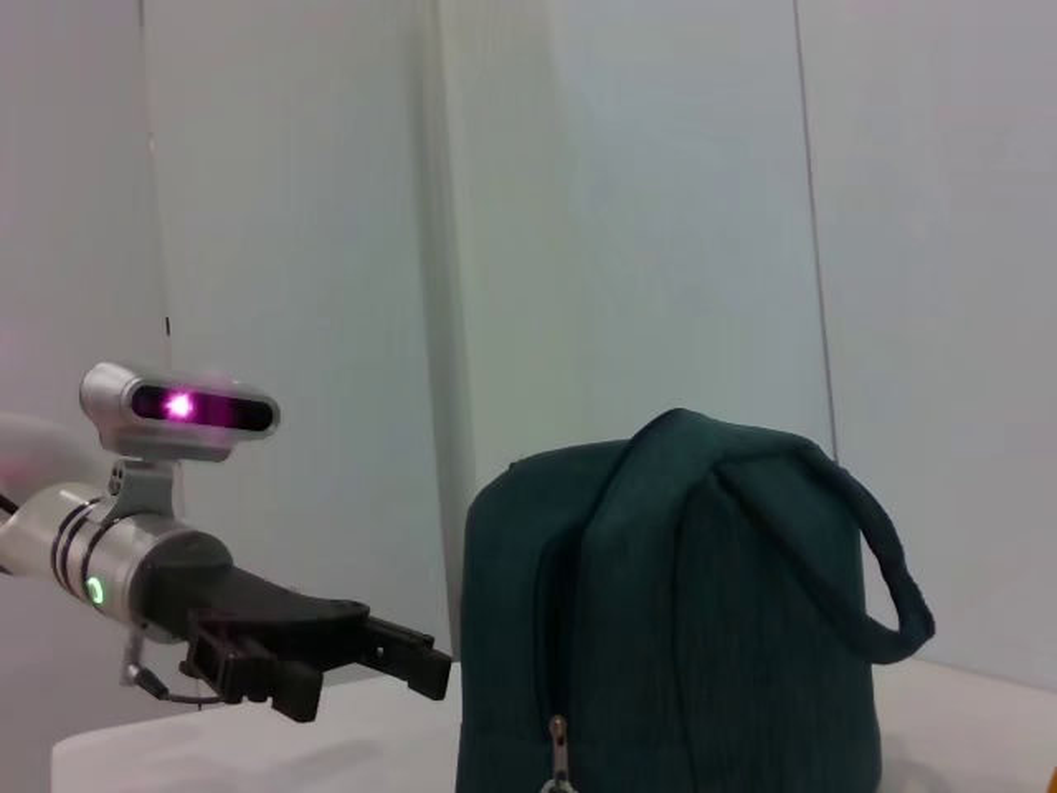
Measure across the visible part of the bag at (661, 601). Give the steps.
Real size ≈ 19.2 cm
Opposite edges: (463, 601), (924, 601)
Size in pixels = 924 − 463 = 461 px
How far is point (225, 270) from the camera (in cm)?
139.2
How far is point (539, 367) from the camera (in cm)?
117.0
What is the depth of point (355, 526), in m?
1.396
